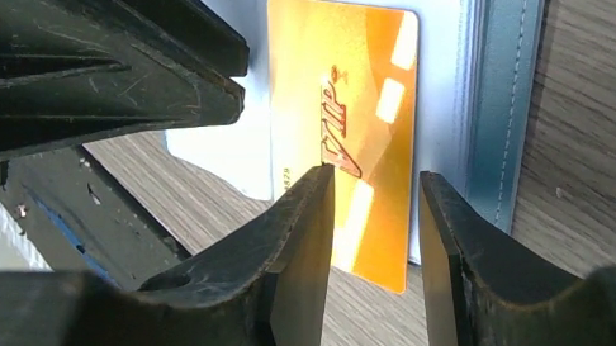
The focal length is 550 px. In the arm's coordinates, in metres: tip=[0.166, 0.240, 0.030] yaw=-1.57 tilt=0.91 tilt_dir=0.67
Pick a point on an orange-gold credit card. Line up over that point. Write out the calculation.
Orange-gold credit card: at (344, 46)
Spot straight below the gripper: (388, 173)
Gap right in the picture ~ -0.013 m
Gap up in the picture ~ 0.035 m
Picture right, in the arm's axes = (cos(yaw), sin(yaw)) = (cos(-1.57), sin(-1.57)) = (0.001, -1.000)
Picture up, in the arm's axes = (-sin(yaw), cos(yaw)) = (1.000, 0.001)
Move = gap right * picture right + gap up * picture up = -0.013 * (0.001, -1.000) + 0.035 * (1.000, 0.001) = (0.035, 0.013) m
New position = tip + move = (0.166, 0.240) + (0.035, 0.013) = (0.201, 0.253) m
Length of the move = sqrt(0.035**2 + 0.013**2) = 0.037 m
Lined up before moving (within 0.02 m)? 0.037 >= 0.02, so no
